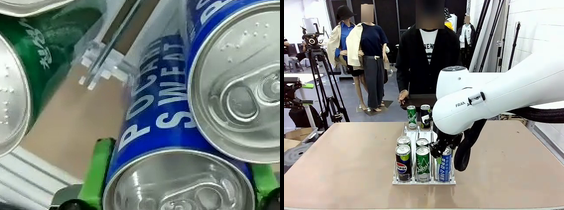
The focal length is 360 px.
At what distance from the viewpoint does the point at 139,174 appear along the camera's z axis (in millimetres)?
110

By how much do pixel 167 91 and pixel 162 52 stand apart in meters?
0.054

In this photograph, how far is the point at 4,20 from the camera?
101 mm

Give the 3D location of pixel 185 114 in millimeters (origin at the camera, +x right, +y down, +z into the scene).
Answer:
(15, 3, 119)

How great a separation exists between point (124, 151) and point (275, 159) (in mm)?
47

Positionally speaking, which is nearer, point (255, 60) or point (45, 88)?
point (255, 60)

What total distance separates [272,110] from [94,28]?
0.419 ft

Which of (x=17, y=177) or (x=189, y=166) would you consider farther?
(x=17, y=177)

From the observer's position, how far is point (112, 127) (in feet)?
0.886

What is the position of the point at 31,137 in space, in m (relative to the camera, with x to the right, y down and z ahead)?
(-0.087, 0.027, 0.281)

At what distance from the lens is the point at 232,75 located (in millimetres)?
96

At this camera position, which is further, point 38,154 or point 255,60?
point 38,154

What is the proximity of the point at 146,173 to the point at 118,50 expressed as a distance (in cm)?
14.4

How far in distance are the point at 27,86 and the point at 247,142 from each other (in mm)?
66

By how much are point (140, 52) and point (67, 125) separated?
0.082 metres

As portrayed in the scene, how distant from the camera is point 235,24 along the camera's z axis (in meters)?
0.091

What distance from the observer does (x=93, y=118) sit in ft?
0.878

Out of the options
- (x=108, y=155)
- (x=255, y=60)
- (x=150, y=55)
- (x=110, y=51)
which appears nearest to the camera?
(x=255, y=60)

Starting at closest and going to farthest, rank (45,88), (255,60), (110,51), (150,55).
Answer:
(255,60) → (45,88) → (150,55) → (110,51)

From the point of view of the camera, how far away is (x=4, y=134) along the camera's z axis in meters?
0.112

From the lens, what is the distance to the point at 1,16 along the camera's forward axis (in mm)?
101

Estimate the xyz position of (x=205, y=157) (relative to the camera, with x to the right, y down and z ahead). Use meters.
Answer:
(0.019, 0.015, 0.104)

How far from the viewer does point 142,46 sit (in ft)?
0.774
